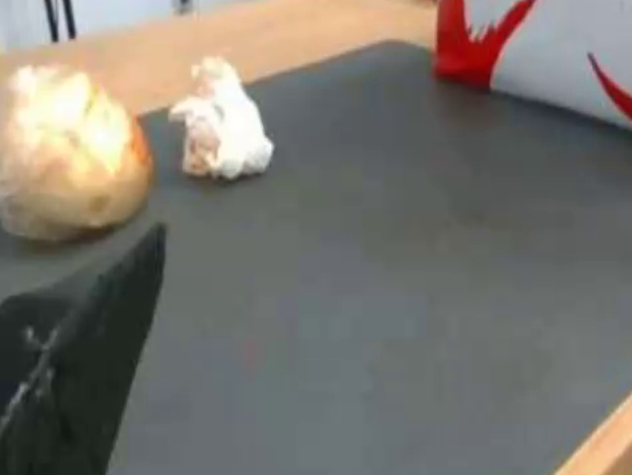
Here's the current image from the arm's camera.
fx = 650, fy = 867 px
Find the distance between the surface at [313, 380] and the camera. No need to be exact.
26 cm
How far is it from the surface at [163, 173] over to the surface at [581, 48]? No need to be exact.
29 cm
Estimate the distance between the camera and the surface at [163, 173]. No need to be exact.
42 cm
